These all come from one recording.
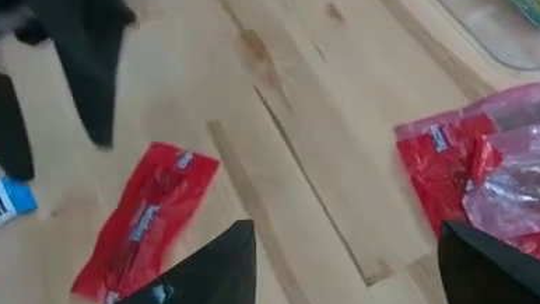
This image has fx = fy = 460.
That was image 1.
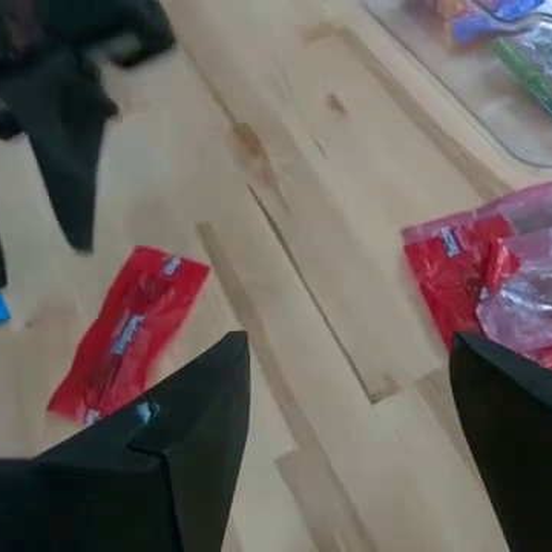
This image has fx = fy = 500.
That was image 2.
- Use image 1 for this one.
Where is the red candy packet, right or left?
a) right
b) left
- b
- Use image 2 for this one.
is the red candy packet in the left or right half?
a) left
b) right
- a
